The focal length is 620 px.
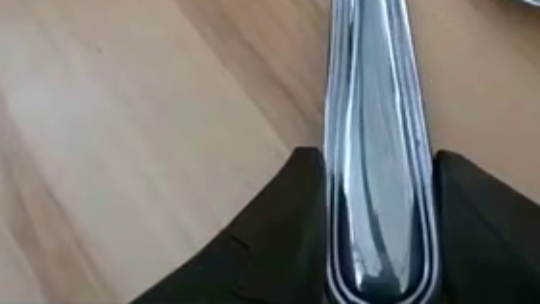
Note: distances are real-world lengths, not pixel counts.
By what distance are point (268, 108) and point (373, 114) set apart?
0.020 metres

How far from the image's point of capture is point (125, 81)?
0.118 m

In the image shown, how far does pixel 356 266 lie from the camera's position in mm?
97

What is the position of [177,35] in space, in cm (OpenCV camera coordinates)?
(-1.7, -2.2, 11.9)

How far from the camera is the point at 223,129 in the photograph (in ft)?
0.370

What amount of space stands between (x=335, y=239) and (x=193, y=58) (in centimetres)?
4.4

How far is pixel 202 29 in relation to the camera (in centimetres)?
11.9

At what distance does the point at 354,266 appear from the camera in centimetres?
9.7

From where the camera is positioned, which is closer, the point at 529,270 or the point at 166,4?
the point at 529,270

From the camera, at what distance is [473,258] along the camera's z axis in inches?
3.38

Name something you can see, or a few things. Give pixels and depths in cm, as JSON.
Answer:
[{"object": "ridged knife handle", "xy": [366, 131], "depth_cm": 10.3}]

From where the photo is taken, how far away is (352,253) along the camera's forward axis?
9.8 centimetres

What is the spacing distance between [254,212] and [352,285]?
23 mm

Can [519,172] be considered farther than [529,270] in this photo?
Yes

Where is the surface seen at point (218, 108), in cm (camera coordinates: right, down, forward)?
(-0.9, -0.8, 11.4)

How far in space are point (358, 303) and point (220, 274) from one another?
34 mm

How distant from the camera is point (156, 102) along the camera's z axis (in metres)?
0.116

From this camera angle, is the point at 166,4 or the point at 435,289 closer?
the point at 435,289
